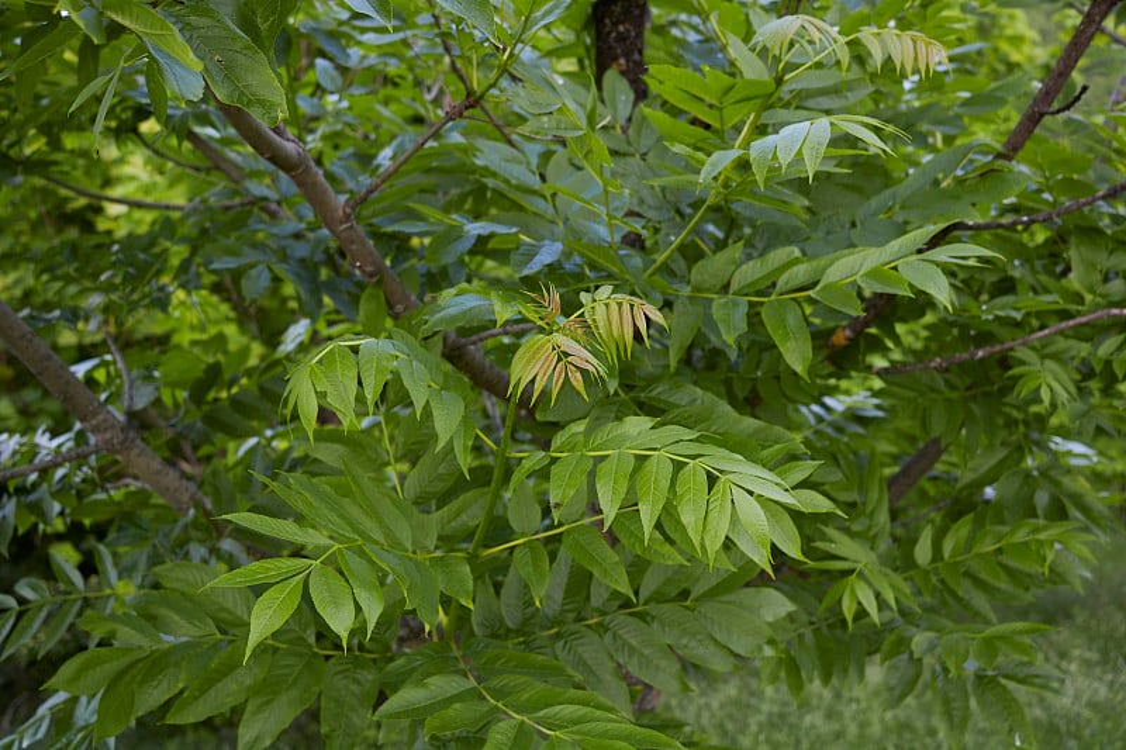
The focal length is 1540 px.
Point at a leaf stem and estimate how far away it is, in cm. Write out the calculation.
Location: (496, 477)
Edge pixels: (473, 556), (517, 394)
Apparent size = √((517 - 473)² + (556 - 394)²) = 168 px
Real size ≈ 12.5 cm
Distance from the camera = focal length · real size / apparent size = 1540 · 12.5 / 168 = 114.6 cm
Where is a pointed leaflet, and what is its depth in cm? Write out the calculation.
Location: (262, 571)
Edge pixels: (207, 584), (311, 562)
Apparent size = √((311 - 207)² + (584 - 562)²) = 106 px
Real size ≈ 7.1 cm
Distance from the camera = focal length · real size / apparent size = 1540 · 7.1 / 106 = 103.2 cm
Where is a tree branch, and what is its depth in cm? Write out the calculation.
Location: (355, 238)
Edge pixels: (220, 103), (501, 396)
Apparent size = √((501 - 220)² + (396 - 103)²) = 406 px
Real size ≈ 34.3 cm
Distance from the camera = focal length · real size / apparent size = 1540 · 34.3 / 406 = 130.1 cm
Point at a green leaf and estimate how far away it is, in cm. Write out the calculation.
Location: (279, 529)
Edge pixels: (220, 517), (331, 543)
Apparent size = √((331 - 220)² + (543 - 517)²) = 114 px
Real size ≈ 7.7 cm
Distance from the camera = focal length · real size / apparent size = 1540 · 7.7 / 114 = 104.0 cm
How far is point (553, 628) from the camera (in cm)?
132.4
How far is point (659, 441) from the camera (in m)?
1.070
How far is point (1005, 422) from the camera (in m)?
1.725
